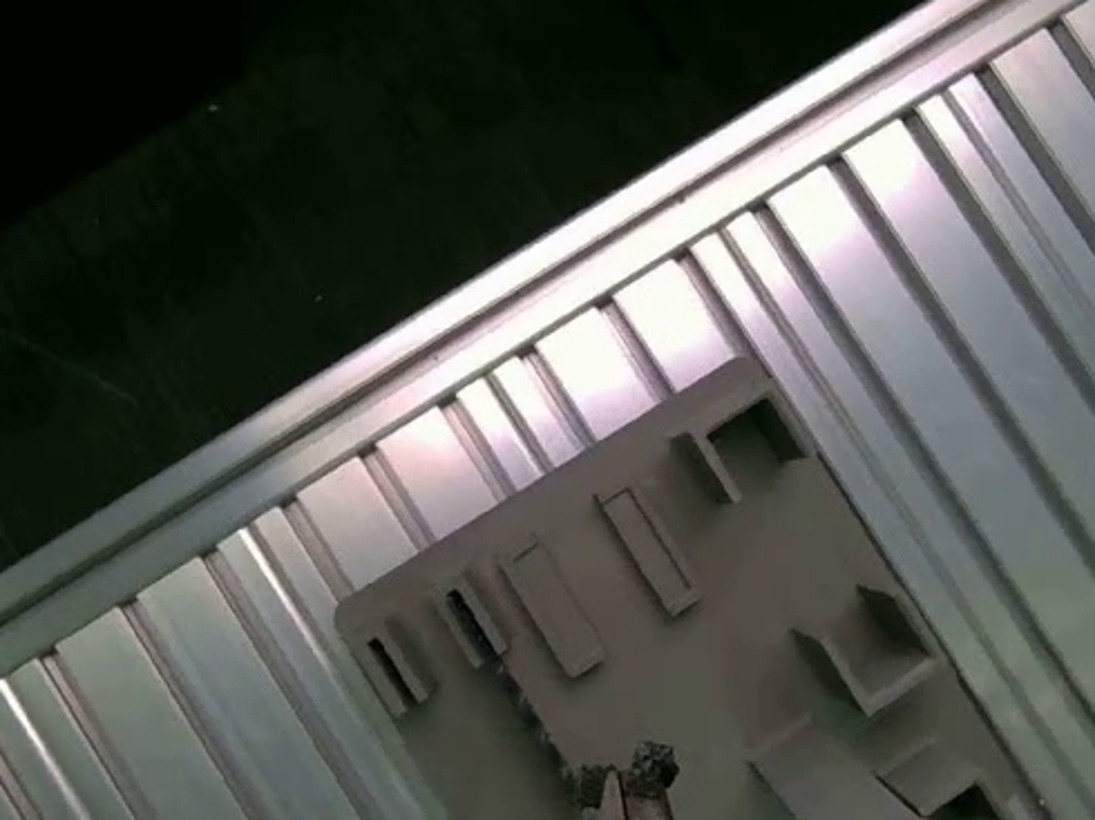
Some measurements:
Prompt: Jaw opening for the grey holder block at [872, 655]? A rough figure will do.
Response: 4 cm.

